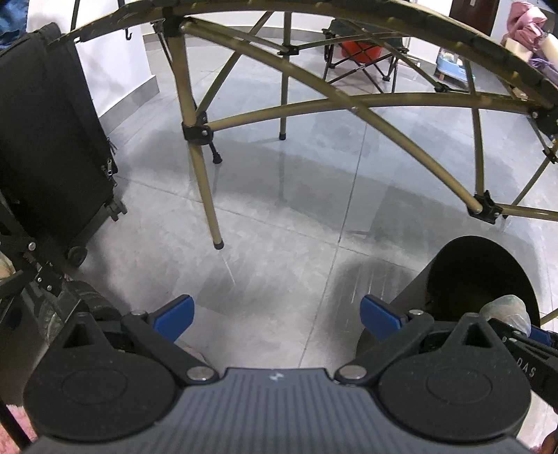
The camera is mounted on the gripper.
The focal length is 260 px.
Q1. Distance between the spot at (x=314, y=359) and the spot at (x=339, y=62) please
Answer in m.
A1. 1.360 metres

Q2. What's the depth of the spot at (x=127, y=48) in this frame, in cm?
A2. 71.3 centimetres

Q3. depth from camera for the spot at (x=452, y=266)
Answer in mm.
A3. 318 millimetres

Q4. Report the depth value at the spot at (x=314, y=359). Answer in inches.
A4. 17.4 inches

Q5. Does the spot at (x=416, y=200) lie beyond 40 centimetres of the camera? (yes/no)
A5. yes

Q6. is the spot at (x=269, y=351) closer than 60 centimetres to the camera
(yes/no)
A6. yes

